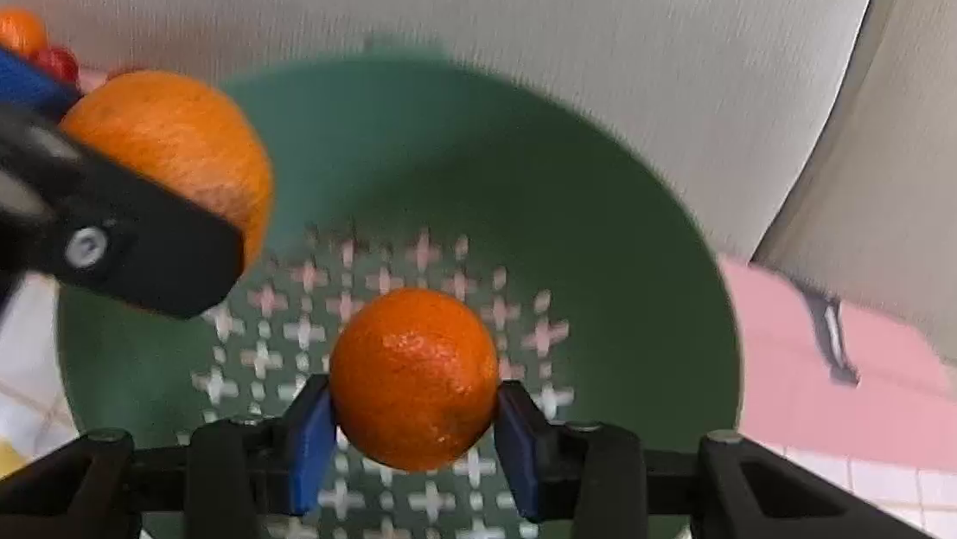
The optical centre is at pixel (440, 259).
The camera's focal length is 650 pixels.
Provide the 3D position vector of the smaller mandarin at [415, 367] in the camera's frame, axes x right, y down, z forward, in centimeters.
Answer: [-0.2, 2.3, 12.1]
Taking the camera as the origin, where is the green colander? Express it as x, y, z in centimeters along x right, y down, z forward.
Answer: [-0.4, -2.8, 24.2]
